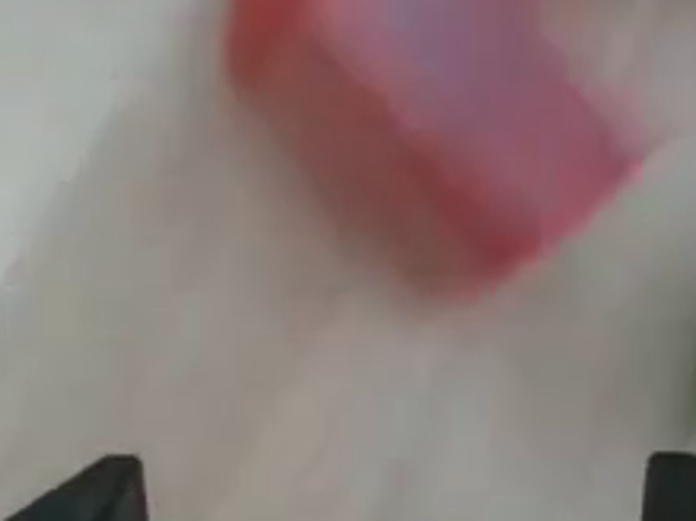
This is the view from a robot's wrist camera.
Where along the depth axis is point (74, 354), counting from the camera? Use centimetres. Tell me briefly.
Somewhere near 15 cm.
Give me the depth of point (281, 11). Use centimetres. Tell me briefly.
Point (281, 11) sits about 15 cm away.
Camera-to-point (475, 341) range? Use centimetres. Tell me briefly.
17 cm or so.
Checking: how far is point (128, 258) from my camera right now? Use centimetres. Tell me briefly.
16 cm, roughly.
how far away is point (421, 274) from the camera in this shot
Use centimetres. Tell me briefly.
Roughly 17 cm from the viewpoint.
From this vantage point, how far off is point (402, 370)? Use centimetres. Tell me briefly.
About 16 cm.
